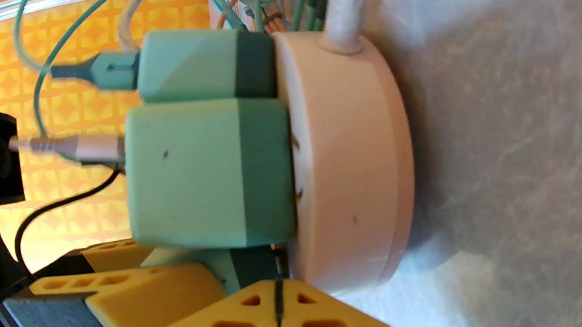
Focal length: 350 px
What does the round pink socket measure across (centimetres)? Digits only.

3.1

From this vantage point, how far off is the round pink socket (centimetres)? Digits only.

8.0

